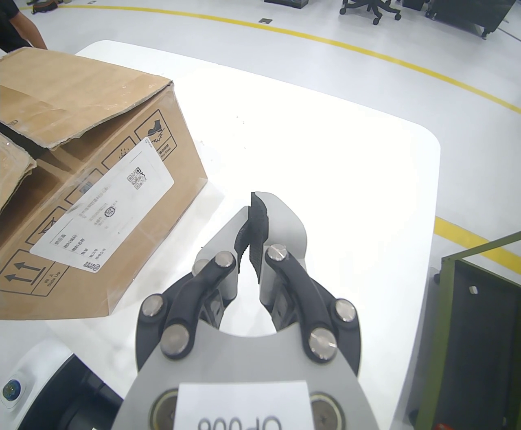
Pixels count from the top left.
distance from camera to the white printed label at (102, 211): 17.5 centimetres
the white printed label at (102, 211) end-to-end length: 12.8 centimetres
